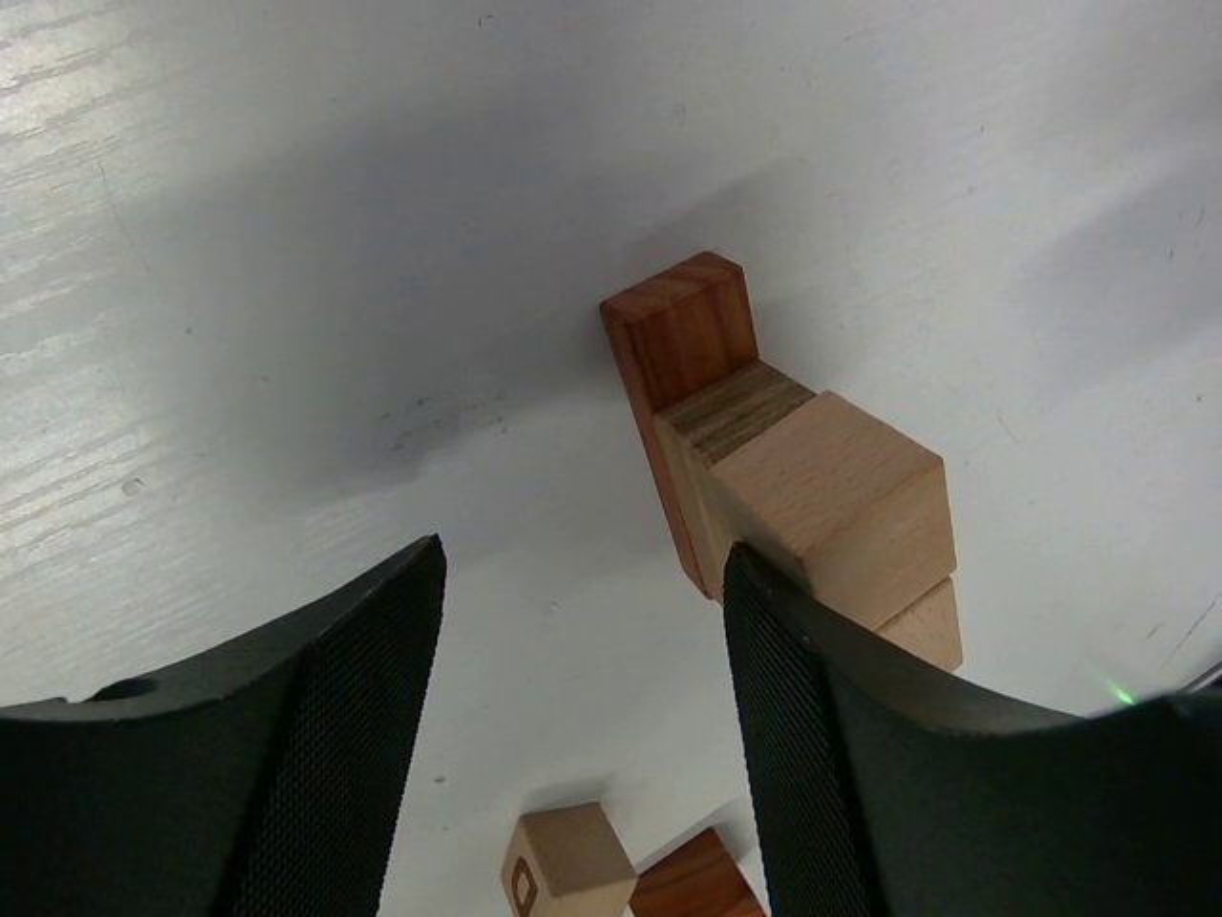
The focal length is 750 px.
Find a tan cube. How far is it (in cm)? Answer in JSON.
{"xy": [566, 868], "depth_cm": 22.6}
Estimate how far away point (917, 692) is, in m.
0.075
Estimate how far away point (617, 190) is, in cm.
15.4
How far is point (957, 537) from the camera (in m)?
0.268
